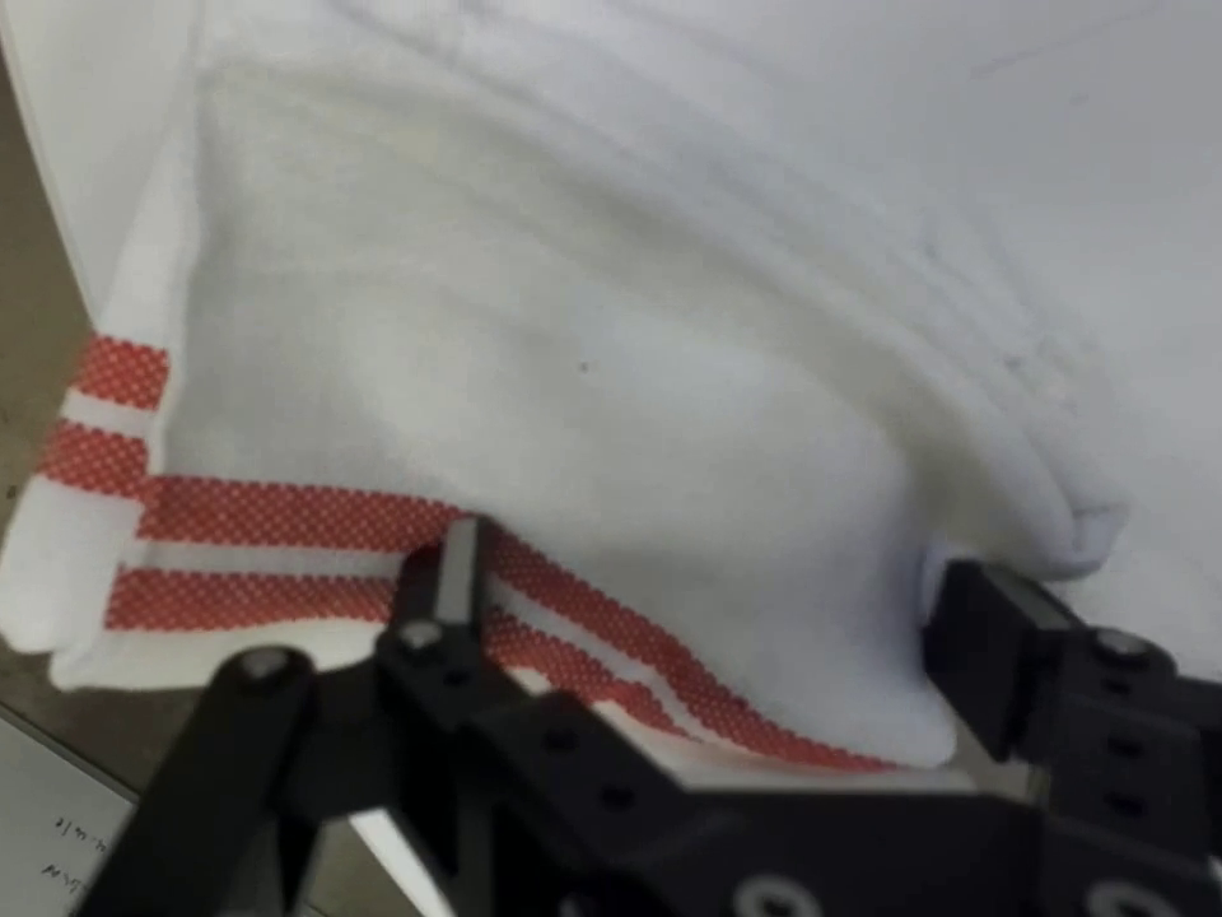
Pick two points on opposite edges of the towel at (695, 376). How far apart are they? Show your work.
Real span ~ 16.1 cm
Edges: (101, 313), (1089, 418)
Span in pixels = sqrt((1089 - 101)**2 + (418 - 313)**2) = 994 px
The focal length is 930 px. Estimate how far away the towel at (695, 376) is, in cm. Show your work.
Depth = focal length * real span / span in pixels = 930 * 16.1 / 994 = 15.1 cm
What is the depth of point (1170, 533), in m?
0.163
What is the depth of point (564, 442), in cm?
15.7
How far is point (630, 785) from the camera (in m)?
0.089
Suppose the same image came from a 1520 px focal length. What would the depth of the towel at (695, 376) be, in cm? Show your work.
Depth = focal length * real span / span in pixels = 1520 * 16.1 / 994 = 24.6 cm
